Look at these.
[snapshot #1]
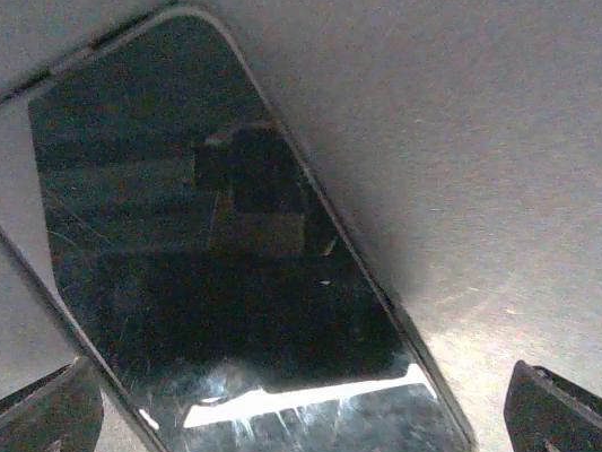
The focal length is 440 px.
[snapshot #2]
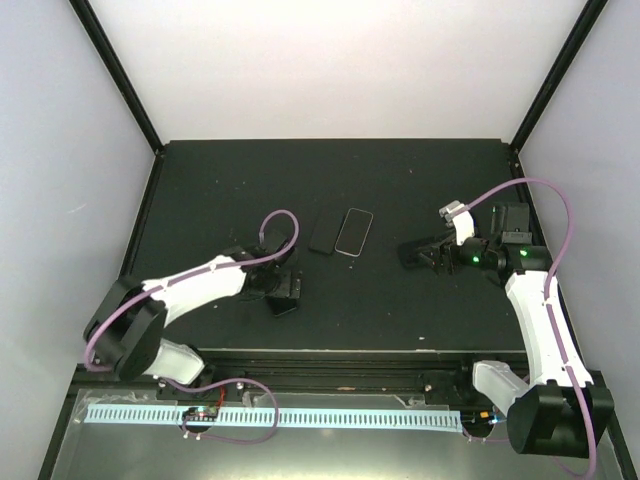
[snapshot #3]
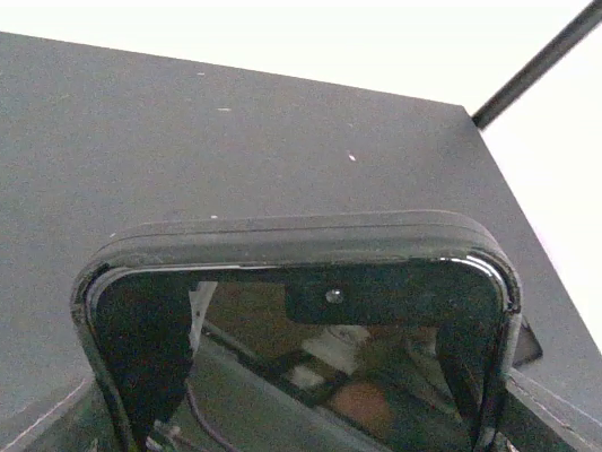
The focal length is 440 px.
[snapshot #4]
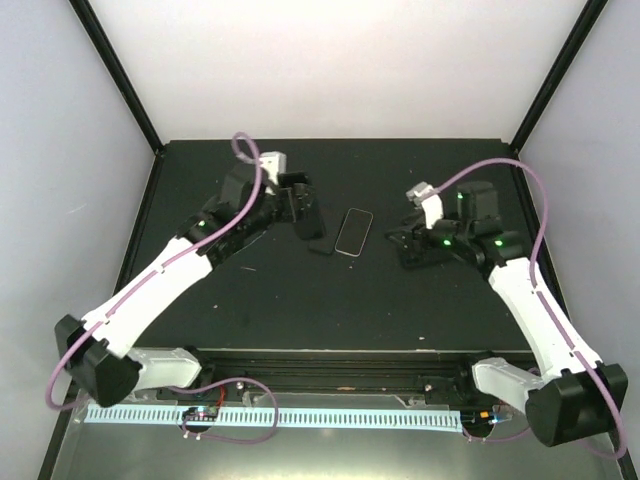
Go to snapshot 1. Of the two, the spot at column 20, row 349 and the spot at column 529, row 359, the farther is the spot at column 529, row 359.
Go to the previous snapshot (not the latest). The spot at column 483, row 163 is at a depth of 28.8 inches.
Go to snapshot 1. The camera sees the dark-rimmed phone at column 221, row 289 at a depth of 4.5 inches.
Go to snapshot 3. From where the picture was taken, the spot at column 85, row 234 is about 15.3 inches away.
